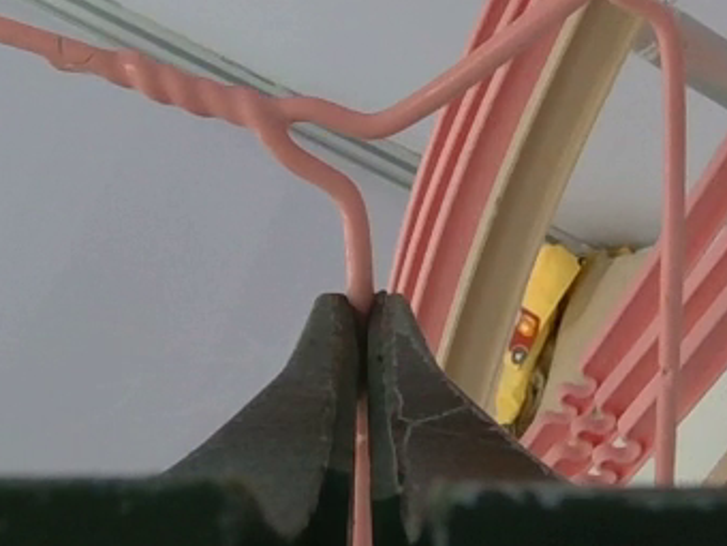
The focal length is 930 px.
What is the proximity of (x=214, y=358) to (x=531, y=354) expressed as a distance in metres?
0.334

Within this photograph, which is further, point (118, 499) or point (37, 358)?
point (37, 358)

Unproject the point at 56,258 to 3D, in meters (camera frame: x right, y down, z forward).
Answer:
(-0.303, -0.016, 0.918)

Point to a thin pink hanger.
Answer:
[180,97]

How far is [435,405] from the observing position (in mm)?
97

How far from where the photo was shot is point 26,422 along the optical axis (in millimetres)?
893

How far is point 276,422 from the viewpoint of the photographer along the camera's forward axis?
0.304 ft

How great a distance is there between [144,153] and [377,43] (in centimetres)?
28.3

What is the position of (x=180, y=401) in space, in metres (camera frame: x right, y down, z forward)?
(-0.183, 0.127, 0.941)

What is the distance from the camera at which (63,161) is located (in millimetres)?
930

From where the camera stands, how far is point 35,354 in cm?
90.3

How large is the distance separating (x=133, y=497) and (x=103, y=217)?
3.086 ft

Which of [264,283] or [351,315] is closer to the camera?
[351,315]

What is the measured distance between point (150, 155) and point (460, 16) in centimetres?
38.0

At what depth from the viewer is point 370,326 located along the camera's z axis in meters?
0.129

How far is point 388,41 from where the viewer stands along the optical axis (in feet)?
2.701

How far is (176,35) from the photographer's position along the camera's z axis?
3.123 feet

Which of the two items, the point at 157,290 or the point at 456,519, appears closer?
the point at 456,519
